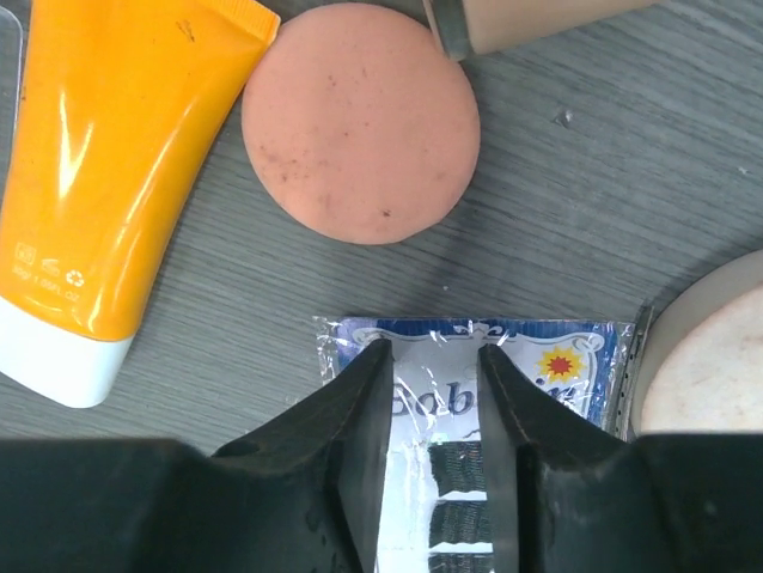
The orange tube near (141, 65) is, relative to the gripper in this image, on the left.
Horizontal move in the image needed to bring the pink compact to the orange tube near (141, 65): left.
In this picture, the beige tube near (480, 25) is positioned, with respect to the orange tube near (141, 65), to the right.
